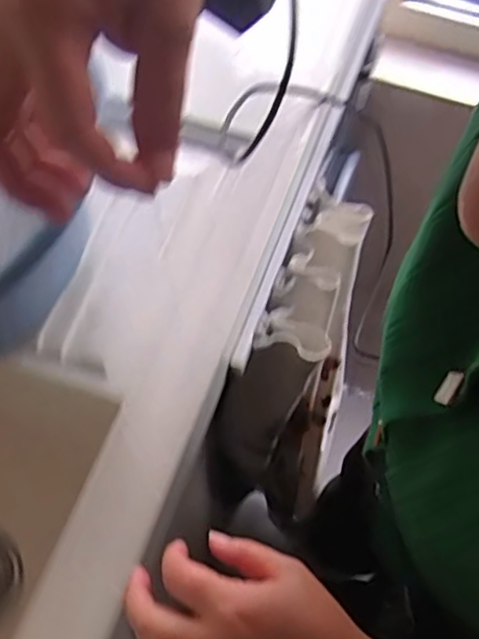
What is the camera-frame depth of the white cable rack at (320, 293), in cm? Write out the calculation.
Opposite edges: (340, 203), (308, 362)
Real span across the line of sight ≈ 15.3 cm
Span in pixels = sqrt((340 - 308)^2 + (362 - 203)^2) = 162 px
Focal length ≈ 630 px
Depth = focal length * real span / span in pixels = 630 * 15.3 / 162 = 59.5 cm
